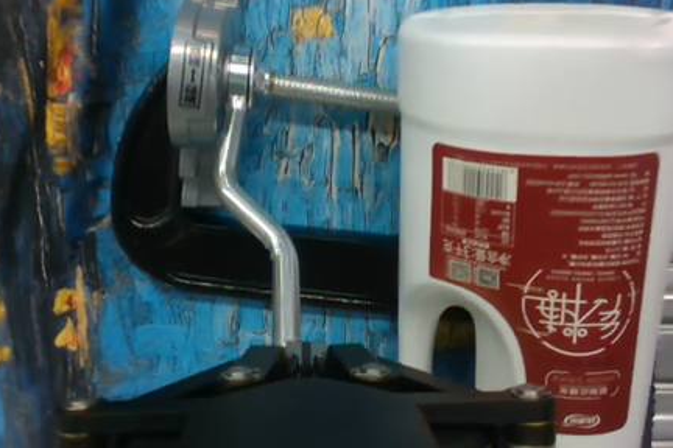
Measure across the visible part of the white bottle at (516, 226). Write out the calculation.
Actual span ≈ 11.7 cm
Endpoints: (401, 226), (672, 226)
Span in pixels = 672 - 401 = 271 px
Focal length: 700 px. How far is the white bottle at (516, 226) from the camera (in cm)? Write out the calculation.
Distance from the camera = focal length × actual span / span in pixels = 700 × 11.7 / 271 = 30.2 cm
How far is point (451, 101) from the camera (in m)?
0.30
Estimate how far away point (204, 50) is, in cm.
32.2
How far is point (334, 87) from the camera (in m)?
0.38
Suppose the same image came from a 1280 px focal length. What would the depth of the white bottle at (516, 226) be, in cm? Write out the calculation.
Distance from the camera = focal length × actual span / span in pixels = 1280 × 11.7 / 271 = 55.3 cm
